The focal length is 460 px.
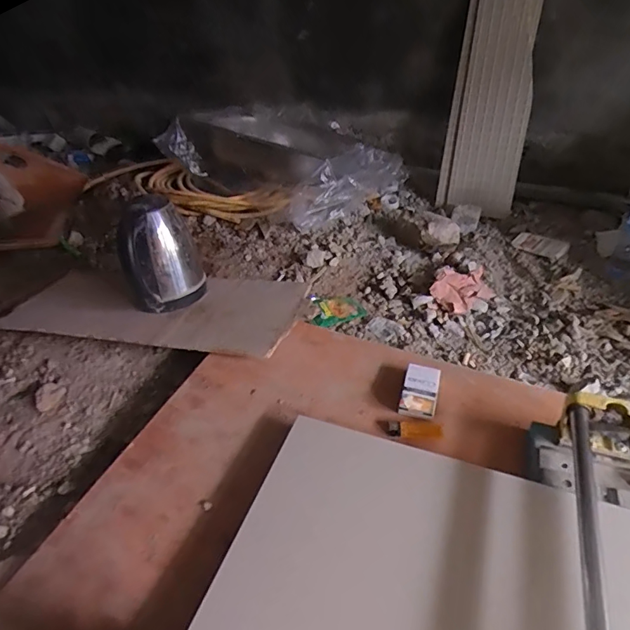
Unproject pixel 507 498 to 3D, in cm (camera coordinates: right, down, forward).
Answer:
(22.9, 21.7, 55.4)

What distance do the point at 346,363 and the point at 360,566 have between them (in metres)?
0.34

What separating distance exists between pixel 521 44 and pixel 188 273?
92.3cm

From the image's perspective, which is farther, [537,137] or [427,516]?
[537,137]

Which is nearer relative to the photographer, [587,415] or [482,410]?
[587,415]

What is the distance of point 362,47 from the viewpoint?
3.944 ft

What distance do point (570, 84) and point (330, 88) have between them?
61.5 cm

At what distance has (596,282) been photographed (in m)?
1.00

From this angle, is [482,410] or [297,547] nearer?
[297,547]

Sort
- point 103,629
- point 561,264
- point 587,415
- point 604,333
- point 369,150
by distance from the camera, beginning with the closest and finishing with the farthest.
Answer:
point 103,629 → point 587,415 → point 604,333 → point 561,264 → point 369,150

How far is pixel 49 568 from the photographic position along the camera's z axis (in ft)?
1.82

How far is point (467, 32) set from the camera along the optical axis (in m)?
1.08

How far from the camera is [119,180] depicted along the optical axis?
54.16 inches

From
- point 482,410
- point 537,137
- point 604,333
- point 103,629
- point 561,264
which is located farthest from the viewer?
point 537,137

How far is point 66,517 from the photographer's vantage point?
59.6 cm

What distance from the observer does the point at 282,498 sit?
579 millimetres

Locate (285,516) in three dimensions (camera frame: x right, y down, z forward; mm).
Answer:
(-35, 243, 561)

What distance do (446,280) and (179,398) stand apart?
596mm

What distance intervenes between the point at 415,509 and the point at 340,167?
903 mm

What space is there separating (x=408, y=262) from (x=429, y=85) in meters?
0.52

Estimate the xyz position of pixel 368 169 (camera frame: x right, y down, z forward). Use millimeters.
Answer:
(156, -421, 1316)

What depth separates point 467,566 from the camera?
50.8 centimetres

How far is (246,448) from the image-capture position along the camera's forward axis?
66.5 centimetres
